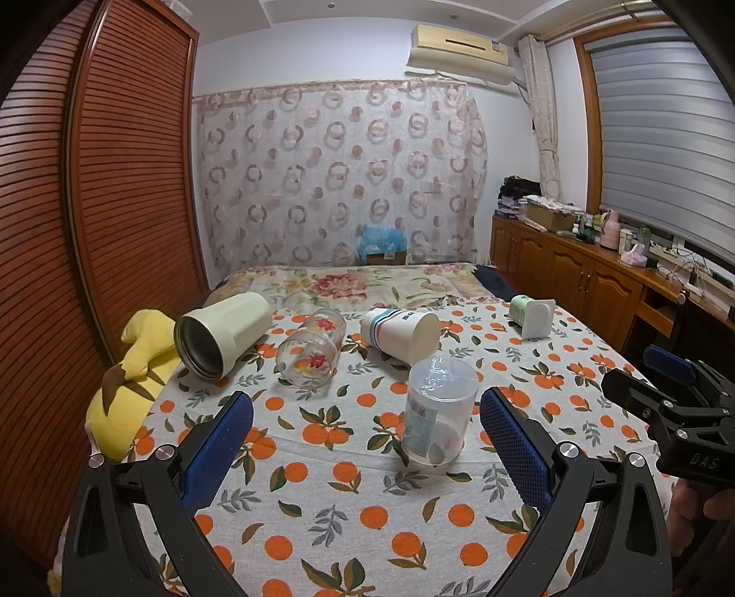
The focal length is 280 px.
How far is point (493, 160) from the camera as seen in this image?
1.984 meters

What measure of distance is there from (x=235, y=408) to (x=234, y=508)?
0.514 feet

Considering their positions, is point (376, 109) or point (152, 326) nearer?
point (152, 326)

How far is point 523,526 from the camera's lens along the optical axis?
14.8cm

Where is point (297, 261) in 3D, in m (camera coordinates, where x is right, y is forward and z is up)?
(-0.565, 2.243, 0.418)

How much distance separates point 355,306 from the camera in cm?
115.5

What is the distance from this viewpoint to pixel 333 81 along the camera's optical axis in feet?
5.305

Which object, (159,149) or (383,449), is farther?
(159,149)

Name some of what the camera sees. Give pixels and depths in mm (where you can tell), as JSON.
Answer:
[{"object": "striped paper cup", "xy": [399, 335], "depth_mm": 324}, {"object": "flowered glass", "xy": [312, 351]}, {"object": "floral quilt", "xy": [367, 284], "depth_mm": 1355}, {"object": "clear plastic cup", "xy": [436, 411]}, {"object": "wooden cabinet", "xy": [597, 276], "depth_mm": 1132}, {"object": "orange-print cloth", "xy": [349, 481], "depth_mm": 206}]

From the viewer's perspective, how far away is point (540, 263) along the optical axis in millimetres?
1645

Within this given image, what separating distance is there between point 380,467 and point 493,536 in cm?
11.5

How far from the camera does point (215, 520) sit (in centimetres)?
15.7

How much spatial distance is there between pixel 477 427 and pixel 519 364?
13.7cm

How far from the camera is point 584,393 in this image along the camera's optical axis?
0.271m

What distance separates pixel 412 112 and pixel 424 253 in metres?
1.185

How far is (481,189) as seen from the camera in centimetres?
210.0

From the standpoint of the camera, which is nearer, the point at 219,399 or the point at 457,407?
the point at 457,407

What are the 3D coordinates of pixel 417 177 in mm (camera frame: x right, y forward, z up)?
(401, 2025, 1070)
